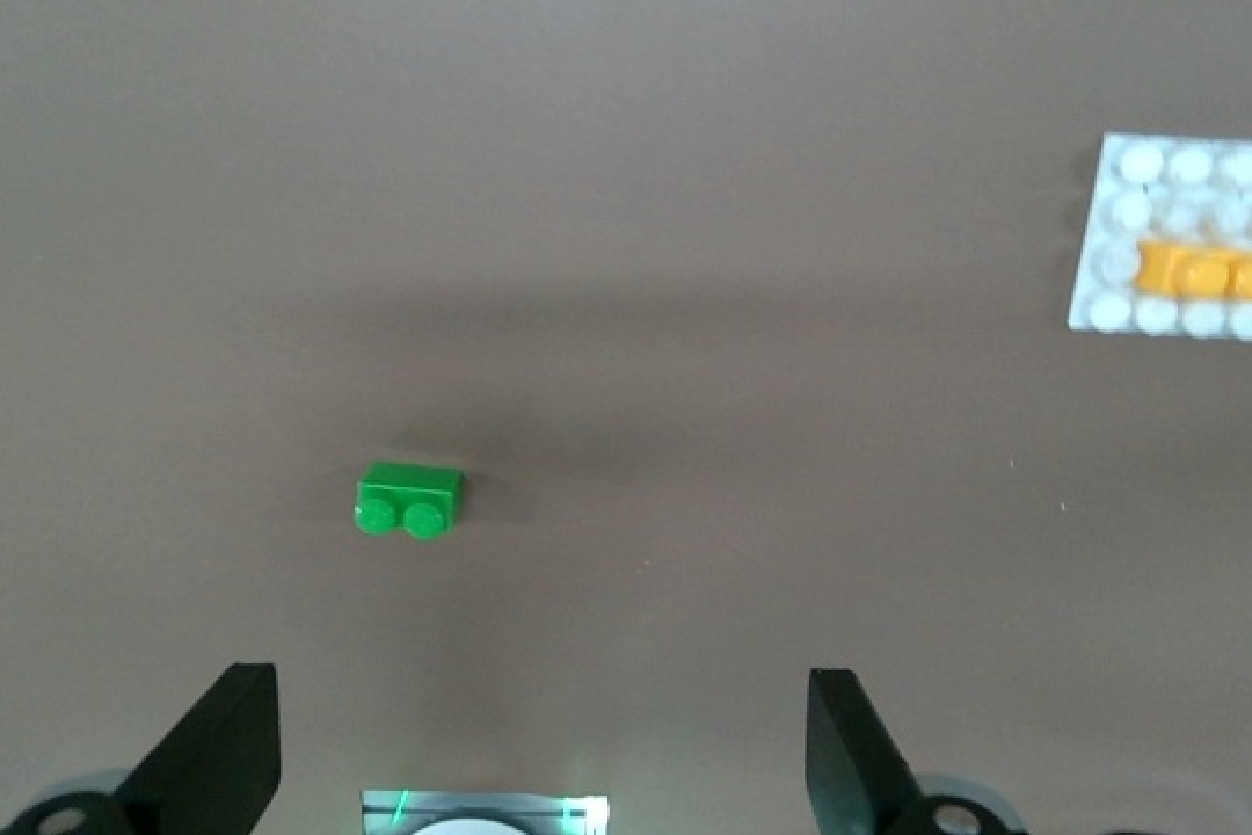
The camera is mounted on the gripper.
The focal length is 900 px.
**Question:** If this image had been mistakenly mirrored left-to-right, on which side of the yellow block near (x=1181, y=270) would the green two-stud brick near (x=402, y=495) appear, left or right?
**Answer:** right

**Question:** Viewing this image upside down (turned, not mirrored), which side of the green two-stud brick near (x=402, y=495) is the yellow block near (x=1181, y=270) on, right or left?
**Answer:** left

